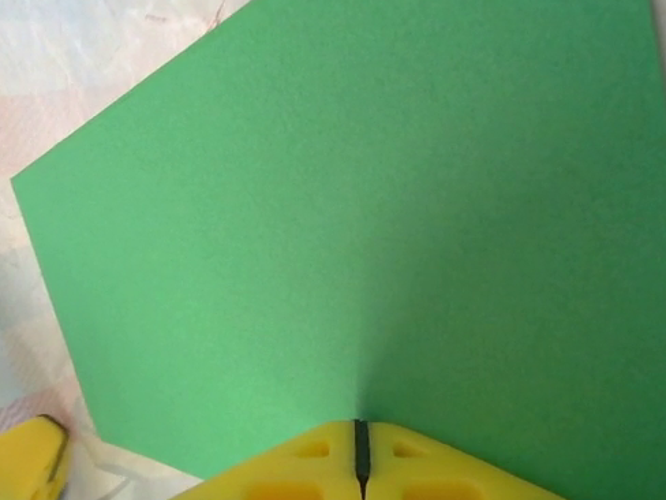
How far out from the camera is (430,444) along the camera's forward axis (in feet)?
0.26

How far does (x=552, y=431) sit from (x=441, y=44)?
0.05m

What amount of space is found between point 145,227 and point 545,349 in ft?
0.32

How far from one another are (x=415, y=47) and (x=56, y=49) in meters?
0.11

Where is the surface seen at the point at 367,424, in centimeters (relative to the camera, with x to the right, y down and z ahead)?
(0.6, 2.8, 8.7)

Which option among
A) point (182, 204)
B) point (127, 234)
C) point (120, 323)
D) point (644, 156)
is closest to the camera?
point (644, 156)

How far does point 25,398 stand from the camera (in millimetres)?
289

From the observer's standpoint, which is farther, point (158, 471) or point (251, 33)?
point (158, 471)

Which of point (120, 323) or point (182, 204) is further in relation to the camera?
point (120, 323)

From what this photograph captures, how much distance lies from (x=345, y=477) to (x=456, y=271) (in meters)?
0.03

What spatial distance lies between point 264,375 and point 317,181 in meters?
0.05

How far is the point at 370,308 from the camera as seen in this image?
8.2 cm

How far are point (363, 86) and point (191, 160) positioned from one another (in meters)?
0.05

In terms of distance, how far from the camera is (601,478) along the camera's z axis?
6.2cm

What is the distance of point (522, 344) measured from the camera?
64 millimetres

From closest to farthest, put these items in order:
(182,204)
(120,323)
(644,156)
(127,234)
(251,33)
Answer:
(644,156) < (251,33) < (182,204) < (127,234) < (120,323)

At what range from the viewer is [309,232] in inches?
3.42

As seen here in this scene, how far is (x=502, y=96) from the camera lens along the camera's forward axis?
0.185ft

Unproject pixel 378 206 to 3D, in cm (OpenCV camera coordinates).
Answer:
(0.6, -0.6, 7.4)

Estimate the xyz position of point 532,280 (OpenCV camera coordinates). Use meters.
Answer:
(0.023, 0.004, 0.061)

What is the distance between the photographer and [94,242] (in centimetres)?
15.2

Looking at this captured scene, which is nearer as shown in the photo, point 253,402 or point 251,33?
point 251,33

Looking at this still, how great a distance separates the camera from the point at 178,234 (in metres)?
0.12
